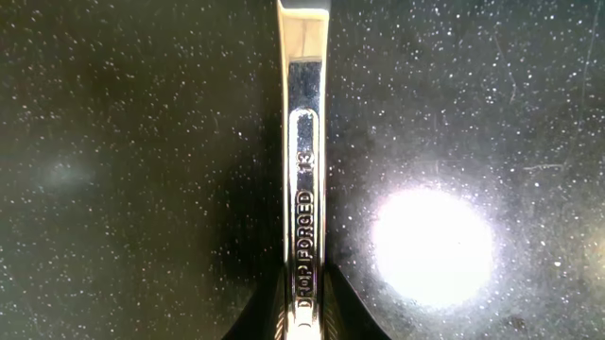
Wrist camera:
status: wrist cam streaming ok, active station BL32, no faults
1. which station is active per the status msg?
The active station is BL32.
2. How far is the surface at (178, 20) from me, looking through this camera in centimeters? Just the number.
8.6
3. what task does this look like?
Looks like picking up or placing a wrench on a dark speckled surface.
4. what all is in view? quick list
A shiny chrome wrench, a dark speckled surface with a bright light reflection, and two black fingertips at the bottom edge.
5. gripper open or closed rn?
Looks nearly closed, around the tool handle
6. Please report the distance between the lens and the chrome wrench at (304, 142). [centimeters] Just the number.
8.7
